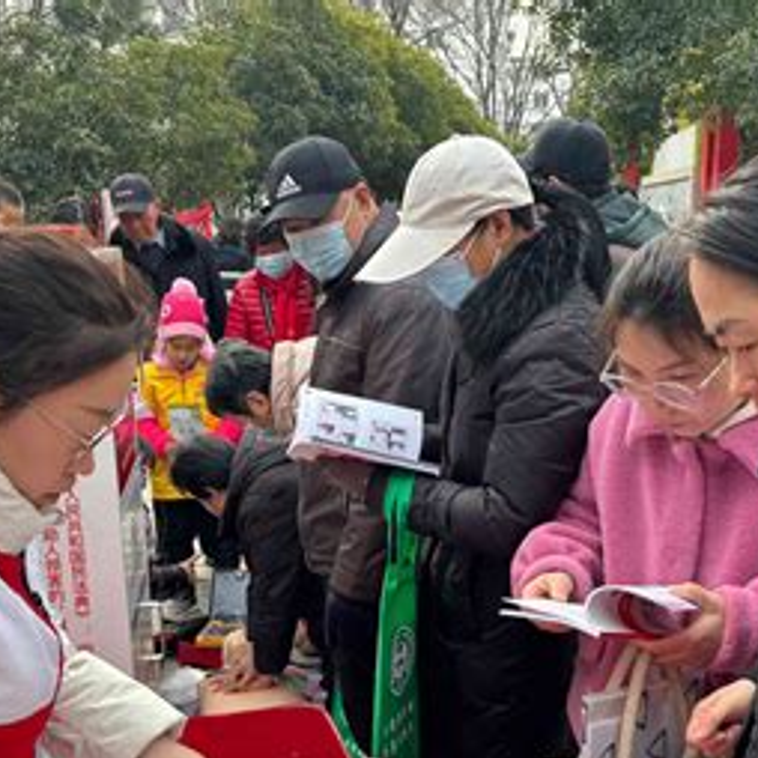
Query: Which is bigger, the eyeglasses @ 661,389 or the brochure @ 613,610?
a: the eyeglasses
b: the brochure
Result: b: the brochure
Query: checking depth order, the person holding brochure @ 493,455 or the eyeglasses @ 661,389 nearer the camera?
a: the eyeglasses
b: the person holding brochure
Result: a: the eyeglasses
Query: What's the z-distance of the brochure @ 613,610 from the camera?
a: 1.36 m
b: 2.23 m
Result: b: 2.23 m
